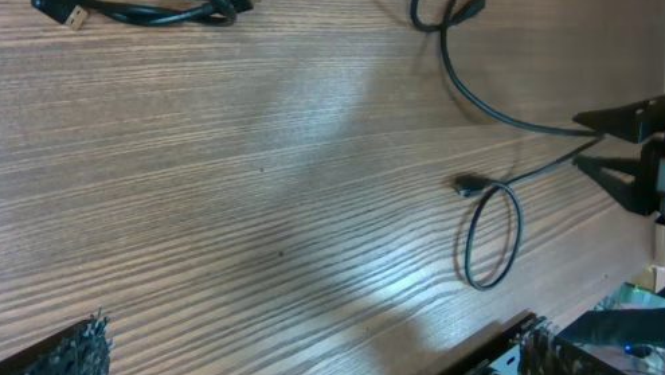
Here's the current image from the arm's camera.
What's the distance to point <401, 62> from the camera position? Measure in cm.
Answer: 38.2
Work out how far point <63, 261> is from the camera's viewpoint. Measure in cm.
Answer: 24.6
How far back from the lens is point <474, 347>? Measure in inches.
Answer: 19.3
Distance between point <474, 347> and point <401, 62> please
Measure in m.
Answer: 0.325
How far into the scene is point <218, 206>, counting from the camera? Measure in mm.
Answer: 297
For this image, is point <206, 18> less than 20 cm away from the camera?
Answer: no
